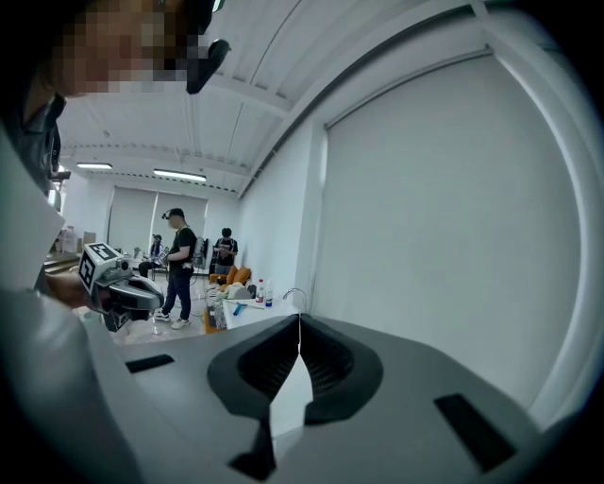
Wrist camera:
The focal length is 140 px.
Prompt: Estimate how far the spot at pixel (233, 177) lies from the spot at pixel (376, 168) in the physical scene. (in centimeters)
Response: 357

Prompt: Depth to the spot at pixel (248, 158), please. (in centimeters)
Response: 246

Prompt: please estimate depth for the spot at pixel (428, 250)
(in centimeters)
Response: 53

Prompt: How much distance separates the camera from the spot at pixel (376, 168)? (in centimeters)
Response: 80

